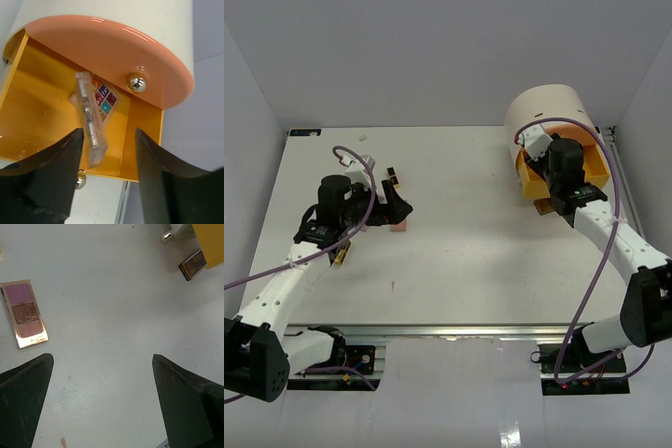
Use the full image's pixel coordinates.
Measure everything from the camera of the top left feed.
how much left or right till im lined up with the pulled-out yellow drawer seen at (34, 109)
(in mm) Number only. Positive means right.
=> -93
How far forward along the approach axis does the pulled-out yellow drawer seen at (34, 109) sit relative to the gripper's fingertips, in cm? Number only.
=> 6.4
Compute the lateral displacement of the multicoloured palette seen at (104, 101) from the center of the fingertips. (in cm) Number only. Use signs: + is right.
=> -1.3
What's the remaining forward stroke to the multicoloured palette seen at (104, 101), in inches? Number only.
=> 4.5
